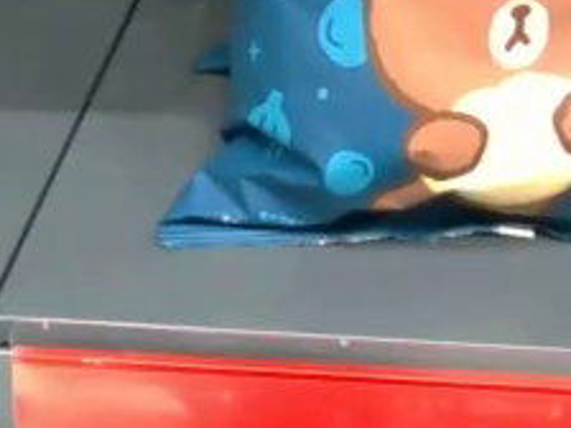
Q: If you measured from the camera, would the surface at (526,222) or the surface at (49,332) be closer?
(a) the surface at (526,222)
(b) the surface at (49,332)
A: b
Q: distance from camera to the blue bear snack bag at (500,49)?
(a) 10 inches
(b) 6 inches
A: a
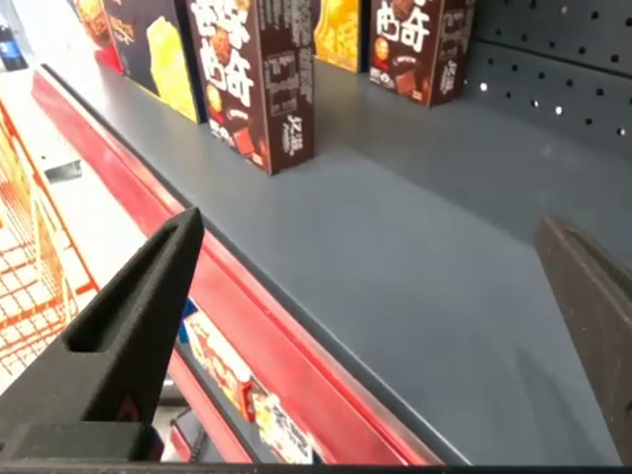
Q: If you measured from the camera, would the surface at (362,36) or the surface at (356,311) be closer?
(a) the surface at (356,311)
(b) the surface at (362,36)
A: a
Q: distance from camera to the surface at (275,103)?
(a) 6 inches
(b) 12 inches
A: b
